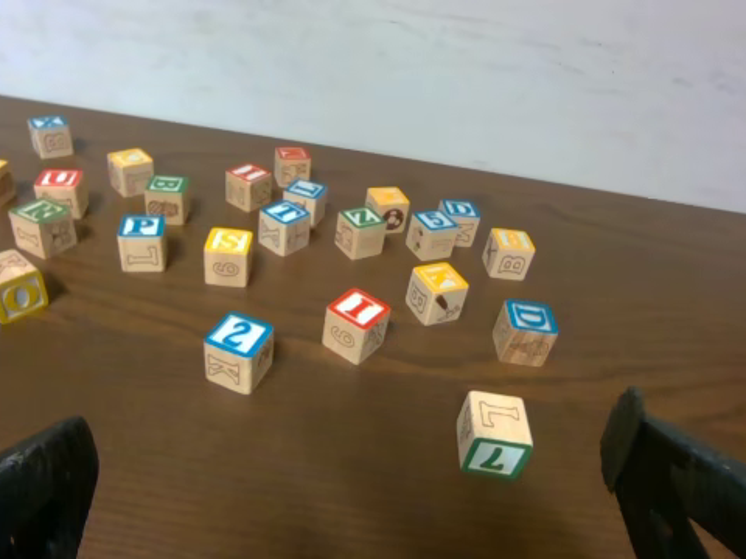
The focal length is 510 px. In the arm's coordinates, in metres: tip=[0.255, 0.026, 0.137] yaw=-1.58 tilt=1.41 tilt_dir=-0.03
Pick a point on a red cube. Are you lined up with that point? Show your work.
Red cube: at (356, 323)
Going straight down, the gripper lands: below the picture
Error right in the picture ≈ 0.017 m
Error up in the picture ≈ 0.176 m
Picture right, in the arm's axes = (cos(yaw), sin(yaw)) = (cos(-1.58), sin(-1.58)) = (-0.009, -1.000)
Picture up, in the arm's axes = (-sin(yaw), cos(yaw)) = (1.000, -0.009)
Move = error right × picture right + error up × picture up = 0.017 × (-0.009, -1.000) + 0.176 × (1.000, -0.009) = (0.176, -0.019) m
Goal = tip + move = (0.255, 0.026) + (0.176, -0.019) = (0.431, 0.007) m
Distance to move = √(0.176² + (-0.019)²) = 0.177 m
Lined up (within 0.02 m)? 0.177 ≥ 0.02, so no
